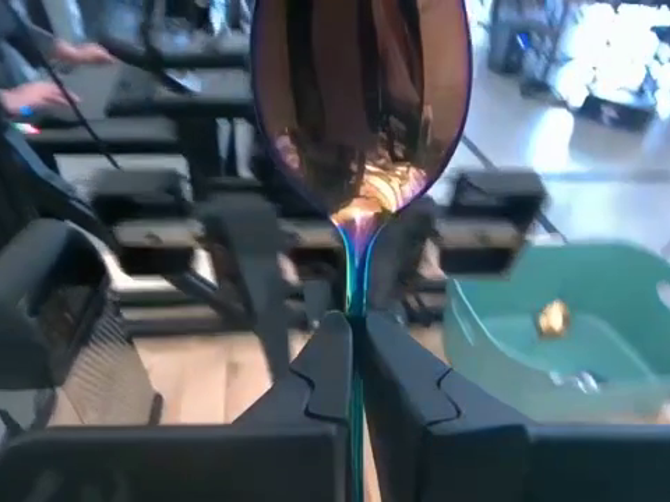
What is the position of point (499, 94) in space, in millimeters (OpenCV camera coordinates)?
(1536, -1475, 4305)

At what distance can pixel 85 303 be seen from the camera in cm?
33.6

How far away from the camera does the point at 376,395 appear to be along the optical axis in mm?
87

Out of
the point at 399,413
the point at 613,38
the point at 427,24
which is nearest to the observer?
the point at 399,413

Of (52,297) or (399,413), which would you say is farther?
(52,297)

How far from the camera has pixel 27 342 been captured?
0.265 m

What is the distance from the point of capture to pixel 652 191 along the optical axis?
113.82 inches

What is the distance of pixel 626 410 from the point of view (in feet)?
1.631

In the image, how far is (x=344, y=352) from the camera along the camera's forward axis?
0.269ft

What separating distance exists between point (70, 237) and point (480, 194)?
288mm

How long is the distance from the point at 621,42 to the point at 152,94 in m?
4.500

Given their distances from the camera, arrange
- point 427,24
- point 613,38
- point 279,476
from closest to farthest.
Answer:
point 279,476
point 427,24
point 613,38

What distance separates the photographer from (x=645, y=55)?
4013mm

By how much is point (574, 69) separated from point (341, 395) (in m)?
5.109

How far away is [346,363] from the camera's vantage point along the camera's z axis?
0.077m

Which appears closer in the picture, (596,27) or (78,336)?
(78,336)

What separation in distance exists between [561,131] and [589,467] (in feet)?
13.434

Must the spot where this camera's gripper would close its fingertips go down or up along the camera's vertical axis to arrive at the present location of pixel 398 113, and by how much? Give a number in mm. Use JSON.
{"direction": "up", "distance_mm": 50}

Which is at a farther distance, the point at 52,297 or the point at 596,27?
the point at 596,27

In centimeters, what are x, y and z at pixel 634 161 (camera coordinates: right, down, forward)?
(209.0, -62.9, 322.5)

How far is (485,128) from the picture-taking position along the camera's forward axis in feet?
11.759

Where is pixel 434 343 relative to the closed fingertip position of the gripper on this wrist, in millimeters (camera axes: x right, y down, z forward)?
(119, 98, 467)

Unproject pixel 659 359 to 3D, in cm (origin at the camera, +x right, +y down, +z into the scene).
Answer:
(38.3, 12.8, 54.5)

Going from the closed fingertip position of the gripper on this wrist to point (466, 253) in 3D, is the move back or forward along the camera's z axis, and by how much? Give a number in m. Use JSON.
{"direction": "forward", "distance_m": 0.101}

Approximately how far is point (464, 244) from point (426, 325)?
41.1 centimetres

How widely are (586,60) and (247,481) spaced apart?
513.8 centimetres

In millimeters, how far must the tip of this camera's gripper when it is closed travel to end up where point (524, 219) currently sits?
114
